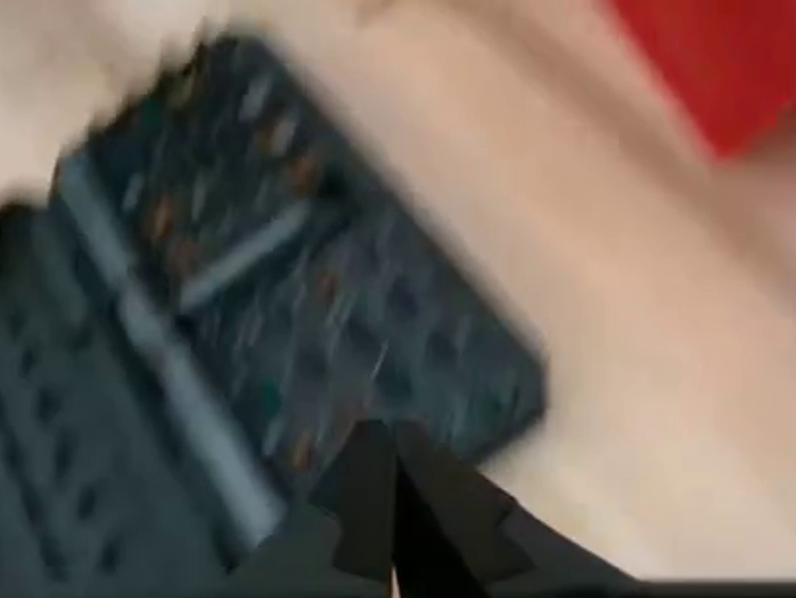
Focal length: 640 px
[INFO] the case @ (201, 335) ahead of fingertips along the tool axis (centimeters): 8.6
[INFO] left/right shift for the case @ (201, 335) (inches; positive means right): -2.0
